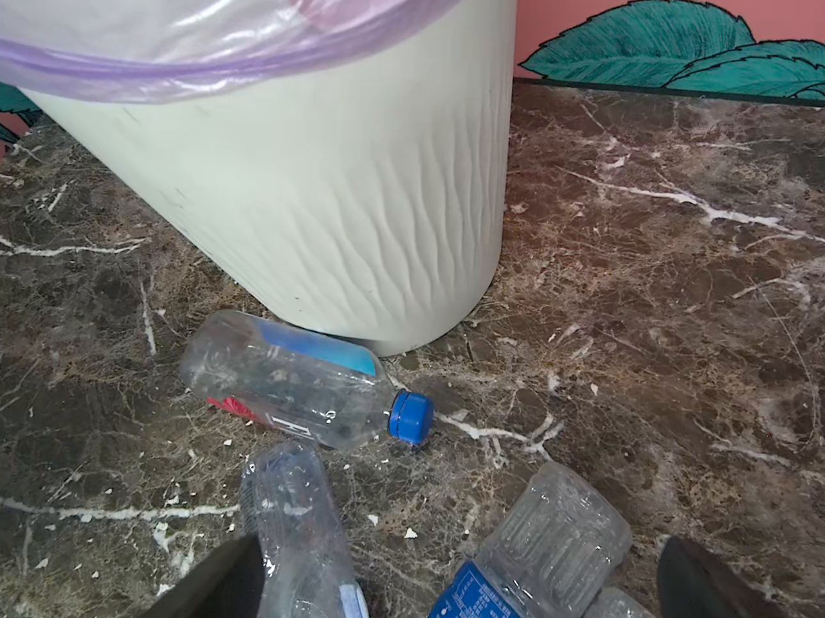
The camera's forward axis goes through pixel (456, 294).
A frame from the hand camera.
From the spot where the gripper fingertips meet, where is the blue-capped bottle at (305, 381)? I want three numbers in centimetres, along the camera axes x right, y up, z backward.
(-10.0, 0.9, -19.5)
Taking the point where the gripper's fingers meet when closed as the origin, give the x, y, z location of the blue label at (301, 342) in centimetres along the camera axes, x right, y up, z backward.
(-10.8, 3.3, -21.0)
